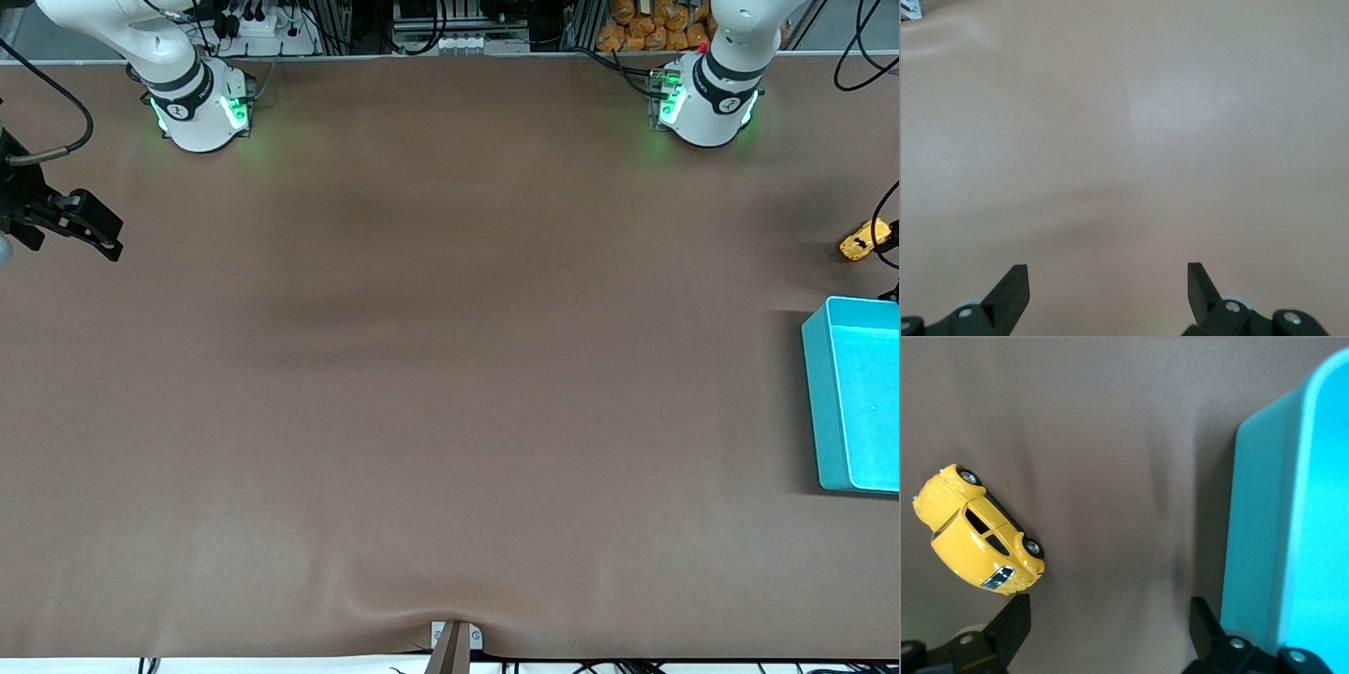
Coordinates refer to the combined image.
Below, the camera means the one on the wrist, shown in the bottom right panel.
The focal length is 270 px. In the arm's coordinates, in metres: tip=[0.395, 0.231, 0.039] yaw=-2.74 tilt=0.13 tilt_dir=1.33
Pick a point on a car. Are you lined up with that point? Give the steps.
Car: pixel (975, 542)
Going straight down, the gripper lands at: (1118, 578)
Offset right in the image: about -0.090 m
Offset up in the image: about 0.039 m
Image right, in the arm's axes = (cos(yaw), sin(yaw)) = (cos(-2.74), sin(-2.74)) = (-0.920, -0.391)
Image up, in the arm's axes = (-sin(yaw), cos(yaw)) = (0.391, -0.920)
Move = offset right * image right + offset up * image up = -0.090 * (-0.920, -0.391) + 0.039 * (0.391, -0.920) = (0.098, -0.001) m
New position = tip + move = (0.395, 0.231) + (0.098, -0.001) = (0.493, 0.230) m
Length of the move = sqrt(0.098^2 + (-0.001)^2) = 0.098 m
Lined up (within 0.02 m)? 0.098 >= 0.02, so no
